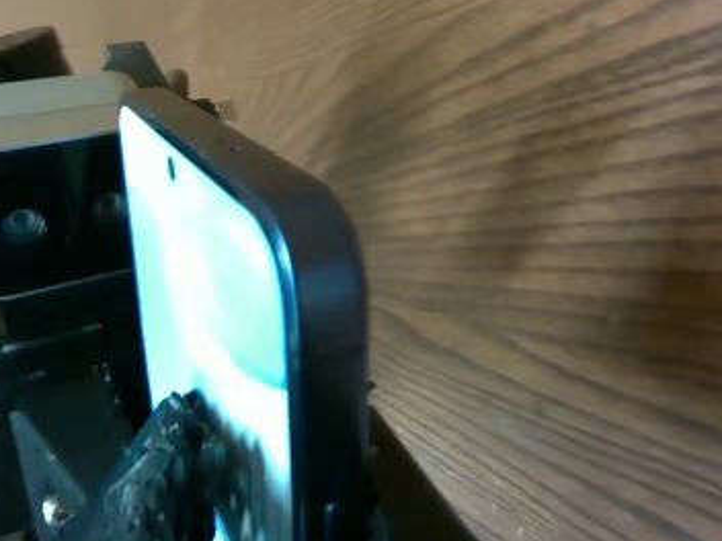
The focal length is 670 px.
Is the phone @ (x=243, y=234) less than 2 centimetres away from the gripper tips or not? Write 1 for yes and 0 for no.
0

